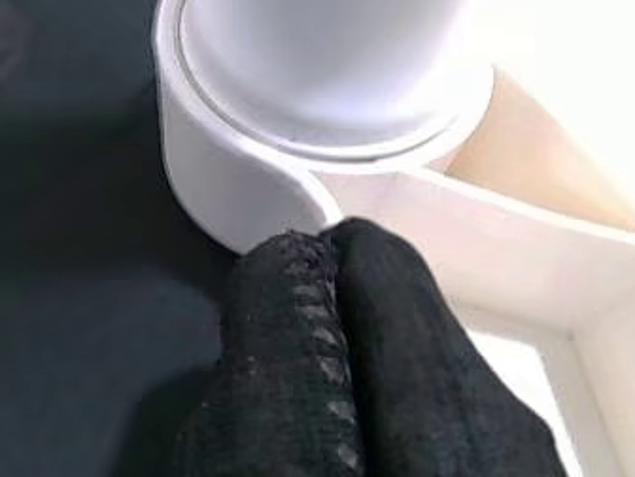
Prompt: Find the depth of the surface at (354, 120).
Response: Estimated at 150 mm.

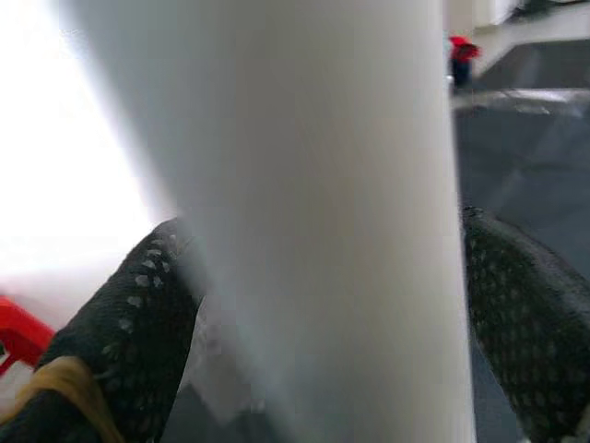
Prompt: Find the depth of the surface at (98, 309).
Response: Estimated at 60 mm.

